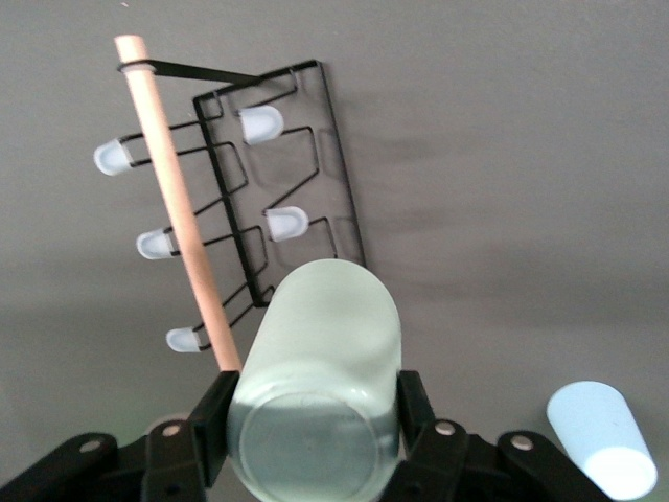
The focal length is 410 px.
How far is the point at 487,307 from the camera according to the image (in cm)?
40.8

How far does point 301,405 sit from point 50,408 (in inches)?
25.49

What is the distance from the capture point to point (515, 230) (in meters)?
0.38

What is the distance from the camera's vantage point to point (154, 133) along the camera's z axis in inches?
9.04

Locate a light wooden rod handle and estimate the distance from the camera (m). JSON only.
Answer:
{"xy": [178, 198], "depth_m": 0.241}

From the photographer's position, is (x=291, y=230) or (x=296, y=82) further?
(x=296, y=82)

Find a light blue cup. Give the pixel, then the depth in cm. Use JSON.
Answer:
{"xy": [602, 440], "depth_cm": 35.2}

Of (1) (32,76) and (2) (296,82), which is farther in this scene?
(1) (32,76)

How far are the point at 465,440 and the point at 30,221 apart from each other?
0.56 m

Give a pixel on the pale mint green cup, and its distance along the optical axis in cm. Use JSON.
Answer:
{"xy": [319, 382], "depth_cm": 11.7}

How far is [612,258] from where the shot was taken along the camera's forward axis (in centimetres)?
37.0

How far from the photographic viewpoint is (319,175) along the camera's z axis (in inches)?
15.65

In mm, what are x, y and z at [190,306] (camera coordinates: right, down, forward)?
(-173, 64, 478)

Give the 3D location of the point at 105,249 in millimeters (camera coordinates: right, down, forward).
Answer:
(-275, -4, 475)

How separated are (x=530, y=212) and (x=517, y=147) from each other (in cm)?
6.1

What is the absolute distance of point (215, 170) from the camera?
41.3cm

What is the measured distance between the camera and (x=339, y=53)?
1.177 feet

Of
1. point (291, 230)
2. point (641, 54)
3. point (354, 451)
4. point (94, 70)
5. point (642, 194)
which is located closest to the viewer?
point (354, 451)

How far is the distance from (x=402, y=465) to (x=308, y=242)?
341 mm

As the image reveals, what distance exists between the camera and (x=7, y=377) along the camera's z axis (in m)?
0.58
